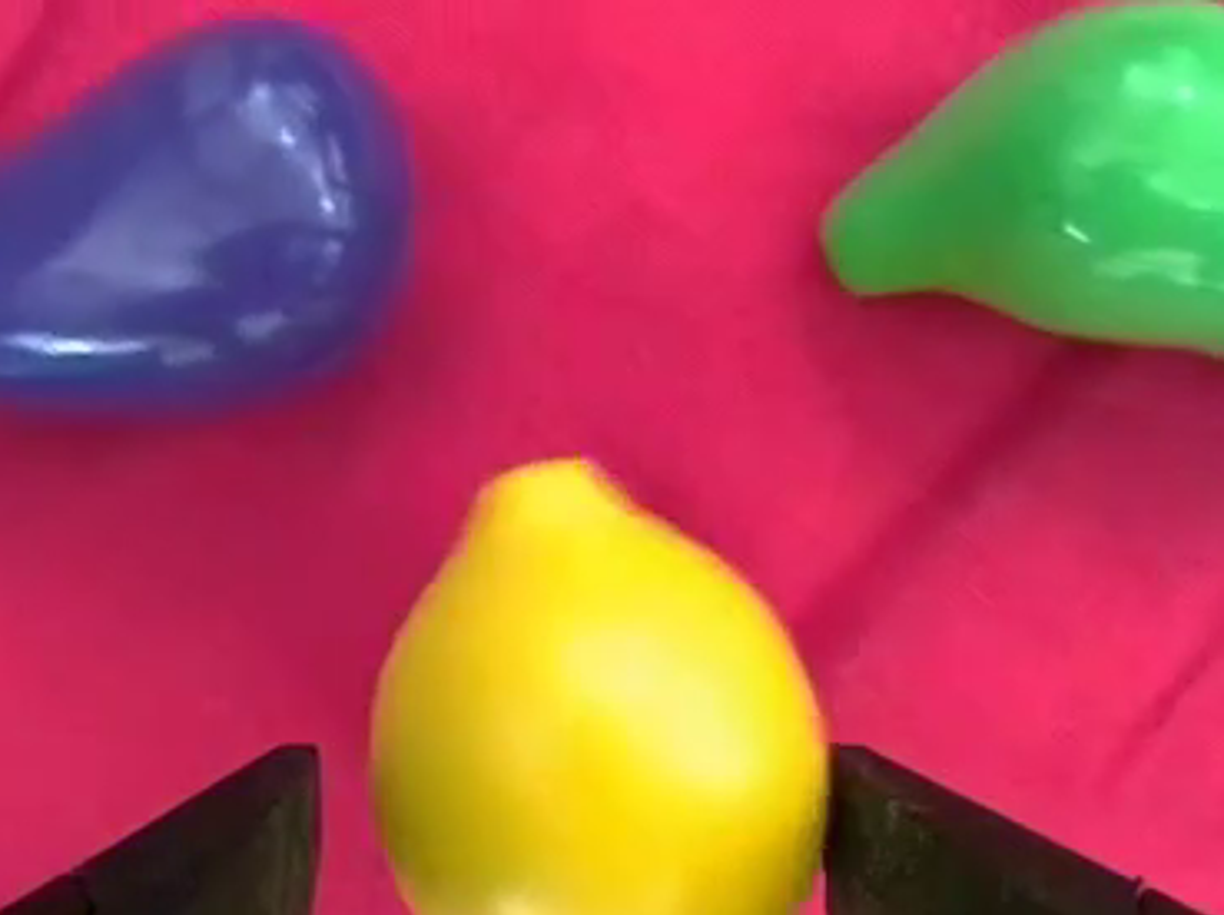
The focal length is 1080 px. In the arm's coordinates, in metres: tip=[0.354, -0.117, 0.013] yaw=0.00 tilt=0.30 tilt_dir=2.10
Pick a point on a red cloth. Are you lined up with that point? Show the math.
Red cloth: at (1142, 578)
Where the gripper would land: (577, 796)
Gap right in the image ≈ 0.058 m
Gap up in the image ≈ 0.021 m
Image right, in the arm's axes = (cos(yaw), sin(yaw)) = (cos(0.00), sin(0.00)) = (1.000, 0.000)
Image up, in the arm's axes = (-sin(yaw), cos(yaw)) = (0.000, 1.000)
Move = gap right × image right + gap up × image up = 0.058 × (1.000, 0.000) + 0.021 × (0.000, 1.000) = (0.058, 0.021) m
Target = tip + move = (0.354, -0.117) + (0.058, 0.021) = (0.412, -0.096) m
Length of the move = √(0.058² + 0.021²) = 0.062 m
Lined up (within 0.02 m)? 0.062 ≥ 0.02, so no
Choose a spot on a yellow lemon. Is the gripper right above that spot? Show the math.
Yellow lemon: at (595, 714)
Where the gripper would land: (577, 796)
Gap right in the image ≈ 0.003 m
Gap up in the image ≈ 0.014 m
Image right, in the arm's axes = (cos(yaw), sin(yaw)) = (cos(0.00), sin(0.00)) = (1.000, 0.000)
Image up, in the arm's axes = (-sin(yaw), cos(yaw)) = (0.000, 1.000)
Move = gap right × image right + gap up × image up = 0.003 × (1.000, 0.000) + 0.014 × (0.000, 1.000) = (0.003, 0.014) m
Target = tip + move = (0.354, -0.117) + (0.003, 0.014) = (0.357, -0.103) m
Length of the move = √(0.003² + 0.014²) = 0.014 m
Lined up (within 0.02 m)? 0.014 < 0.02, so yes
